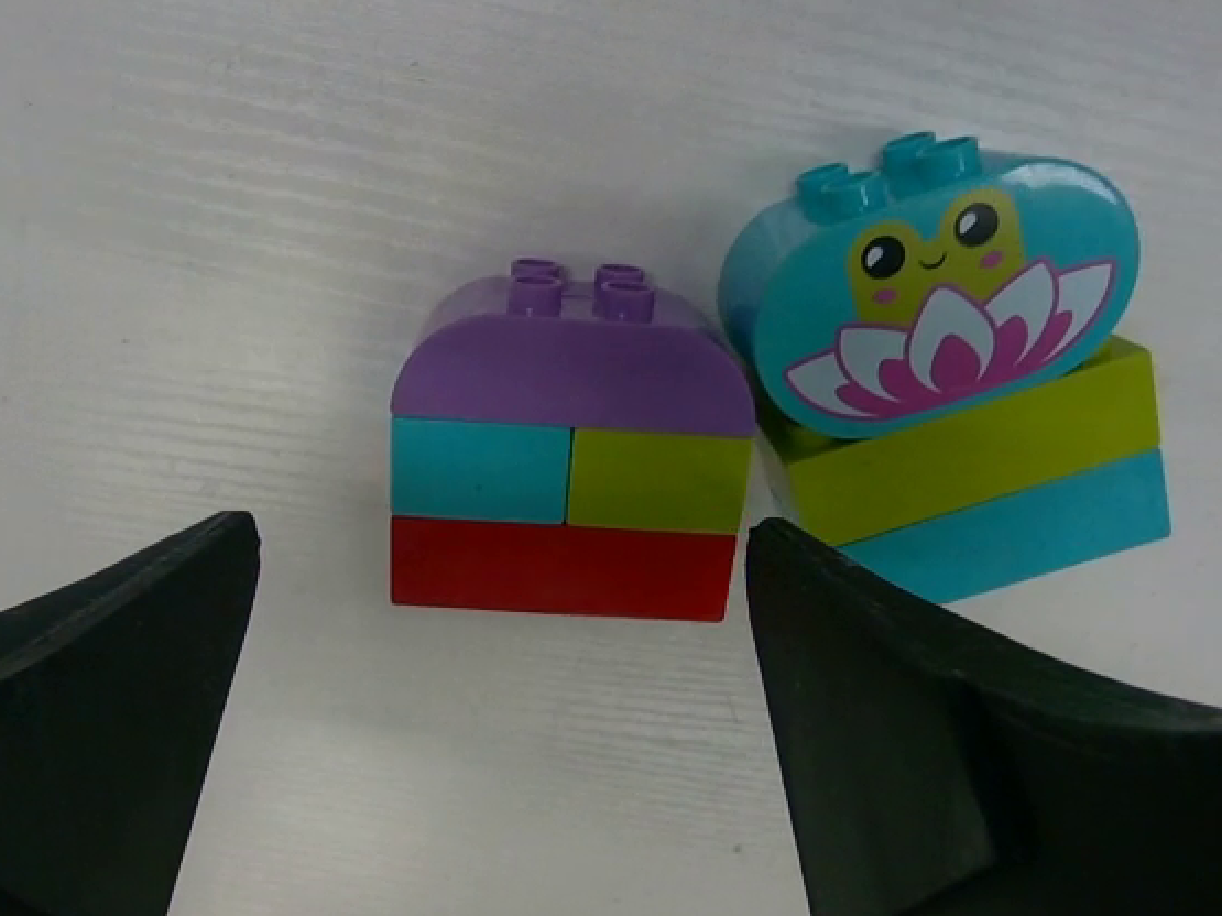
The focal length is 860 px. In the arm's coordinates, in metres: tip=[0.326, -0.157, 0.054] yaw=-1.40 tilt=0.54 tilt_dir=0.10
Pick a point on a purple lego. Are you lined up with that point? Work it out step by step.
Purple lego: at (531, 346)
Spot straight below the gripper: (494, 524)
Offset right in the image ≈ 0.007 m
Offset up in the image ≈ 0.032 m
Image right, in the arm's axes = (cos(yaw), sin(yaw)) = (cos(-1.40), sin(-1.40)) = (0.170, -0.985)
Image up, in the arm's axes = (-sin(yaw), cos(yaw)) = (0.985, 0.170)
Move = offset right × image right + offset up × image up = 0.007 × (0.170, -0.985) + 0.032 × (0.985, 0.170) = (0.033, -0.001) m
Target = tip + move = (0.326, -0.157) + (0.033, -0.001) = (0.359, -0.158) m
Length of the move = √(0.033² + (-0.001)²) = 0.033 m
Lined up (within 0.02 m)? 0.033 ≥ 0.02, so no
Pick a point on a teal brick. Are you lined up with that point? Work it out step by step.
Teal brick: at (478, 472)
Spot straight below the gripper: (494, 524)
Offset right in the image ≈ -0.002 m
Offset up in the image ≈ 0.010 m
Image right, in the arm's axes = (cos(yaw), sin(yaw)) = (cos(-1.40), sin(-1.40)) = (0.170, -0.985)
Image up, in the arm's axes = (-sin(yaw), cos(yaw)) = (0.985, 0.170)
Move = offset right × image right + offset up × image up = -0.002 × (0.170, -0.985) + 0.010 × (0.985, 0.170) = (0.010, 0.004) m
Target = tip + move = (0.326, -0.157) + (0.010, 0.004) = (0.336, -0.153) m
Length of the move = √(0.010² + 0.004²) = 0.011 m
Lined up (within 0.02 m)? 0.011 < 0.02, so yes
